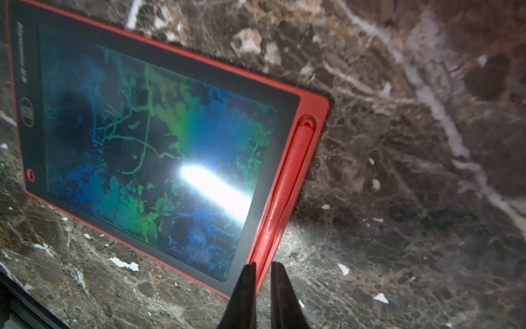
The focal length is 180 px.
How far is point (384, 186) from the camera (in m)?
0.101
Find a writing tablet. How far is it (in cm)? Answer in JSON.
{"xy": [167, 144], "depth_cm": 12.2}
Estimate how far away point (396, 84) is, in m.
0.090
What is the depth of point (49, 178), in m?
0.155
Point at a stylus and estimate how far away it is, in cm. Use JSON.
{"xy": [304, 134], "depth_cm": 10.0}
